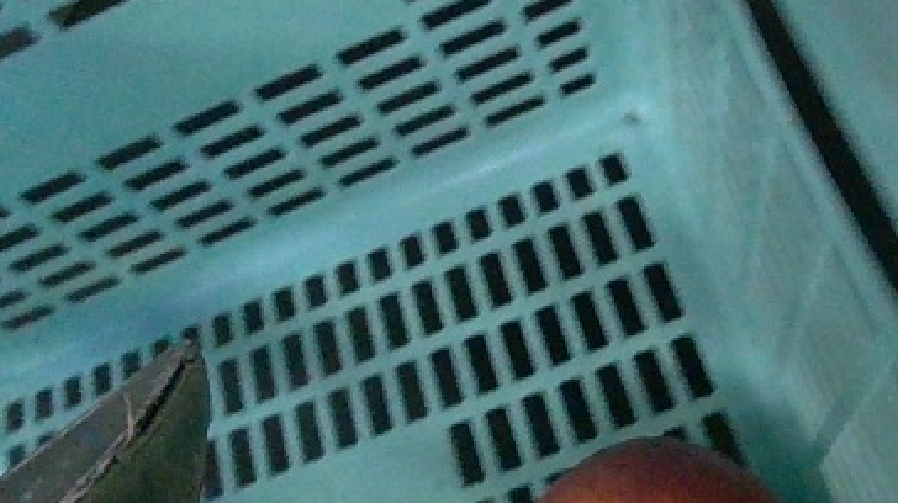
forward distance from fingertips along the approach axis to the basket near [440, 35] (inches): 9
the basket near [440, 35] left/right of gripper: left
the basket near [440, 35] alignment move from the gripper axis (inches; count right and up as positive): (-1, -2)
